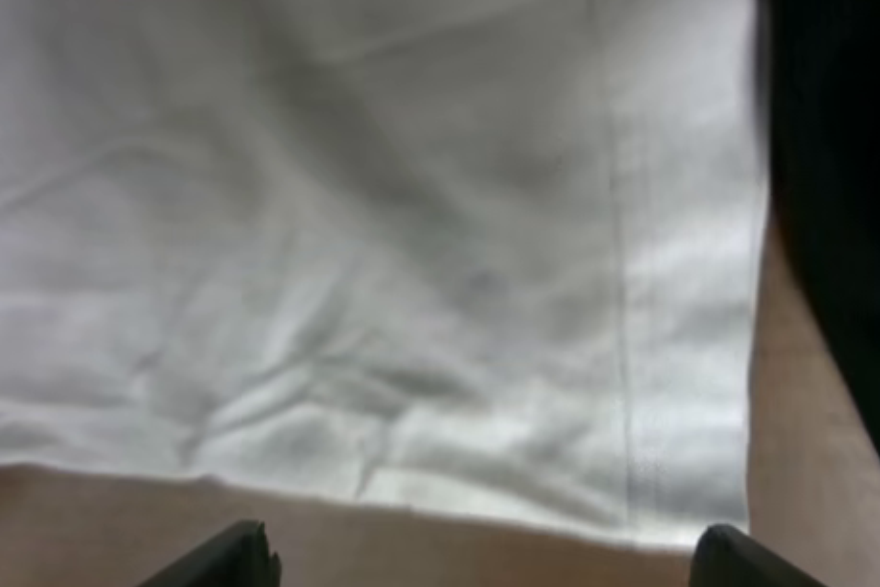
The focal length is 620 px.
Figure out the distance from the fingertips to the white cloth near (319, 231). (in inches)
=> 3.4 in
